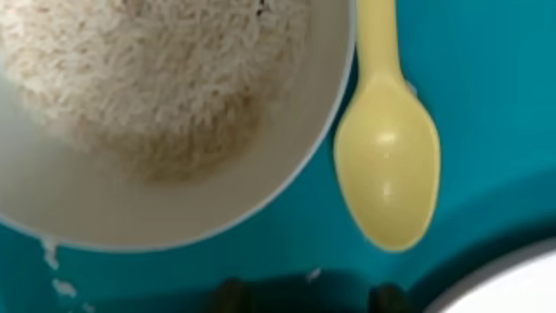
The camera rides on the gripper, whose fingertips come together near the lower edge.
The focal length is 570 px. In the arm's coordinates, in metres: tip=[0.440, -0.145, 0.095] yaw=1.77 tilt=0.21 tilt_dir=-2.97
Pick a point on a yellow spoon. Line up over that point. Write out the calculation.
Yellow spoon: pixel (386, 141)
Spot straight below the gripper: (308, 137)
Offset right in the picture ≈ 0.024 m
Offset up in the picture ≈ 0.003 m
Picture right, in the arm's axes = (cos(yaw), sin(yaw)) = (cos(1.77), sin(1.77)) = (-0.198, 0.980)
Picture up, in the arm's axes = (-sin(yaw), cos(yaw)) = (-0.980, -0.198)
Move = offset right × picture right + offset up × picture up = 0.024 × (-0.198, 0.980) + 0.003 × (-0.980, -0.198) = (-0.008, 0.023) m
Target = tip + move = (0.440, -0.145) + (-0.008, 0.023) = (0.432, -0.122) m
Length of the move = √((-0.008)² + 0.023²) = 0.024 m
Already lined up (within 0.02 m)? 0.024 ≥ 0.02, so no
